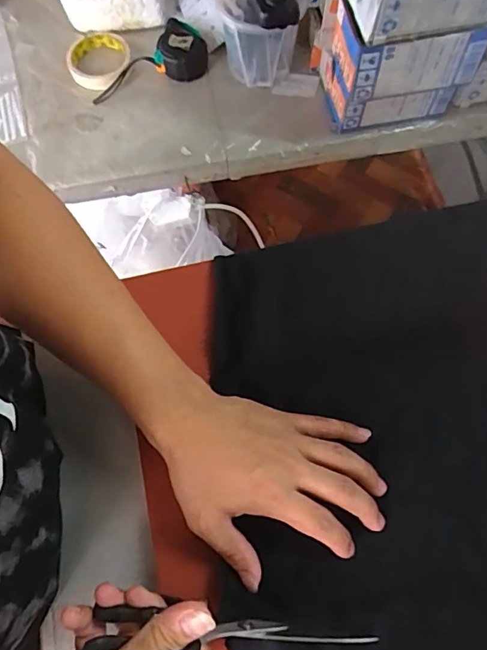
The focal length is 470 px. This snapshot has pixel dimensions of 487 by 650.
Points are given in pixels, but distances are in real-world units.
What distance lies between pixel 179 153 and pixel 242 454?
471mm

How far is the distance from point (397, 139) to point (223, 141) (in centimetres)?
24.7

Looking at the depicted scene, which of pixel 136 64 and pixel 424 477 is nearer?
pixel 424 477

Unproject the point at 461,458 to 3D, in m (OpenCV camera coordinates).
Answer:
(0.171, 0.104, 0.366)

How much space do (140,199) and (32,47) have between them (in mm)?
462

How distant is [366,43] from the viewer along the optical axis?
498 millimetres

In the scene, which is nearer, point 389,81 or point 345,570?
point 345,570

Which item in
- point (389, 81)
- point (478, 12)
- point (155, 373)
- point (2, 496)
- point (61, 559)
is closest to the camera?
point (2, 496)

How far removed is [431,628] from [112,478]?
10.03 inches

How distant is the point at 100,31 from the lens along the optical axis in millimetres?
731

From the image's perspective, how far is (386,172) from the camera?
1.62 metres

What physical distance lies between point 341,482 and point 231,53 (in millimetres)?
594

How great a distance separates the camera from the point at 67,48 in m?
0.71

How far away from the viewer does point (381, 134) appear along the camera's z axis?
0.66 metres

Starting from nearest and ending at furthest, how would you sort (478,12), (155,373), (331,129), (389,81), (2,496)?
1. (2,496)
2. (155,373)
3. (478,12)
4. (389,81)
5. (331,129)

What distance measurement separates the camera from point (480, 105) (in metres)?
0.68

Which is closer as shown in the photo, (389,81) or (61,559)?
(61,559)

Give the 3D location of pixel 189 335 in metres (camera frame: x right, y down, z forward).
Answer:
(-0.047, 0.009, 0.417)

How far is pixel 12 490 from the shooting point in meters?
0.28

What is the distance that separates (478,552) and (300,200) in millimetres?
1422

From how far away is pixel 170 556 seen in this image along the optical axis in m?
0.34

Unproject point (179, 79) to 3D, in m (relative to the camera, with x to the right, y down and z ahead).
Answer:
(-0.095, -0.361, 0.701)

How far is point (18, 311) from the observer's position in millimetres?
327
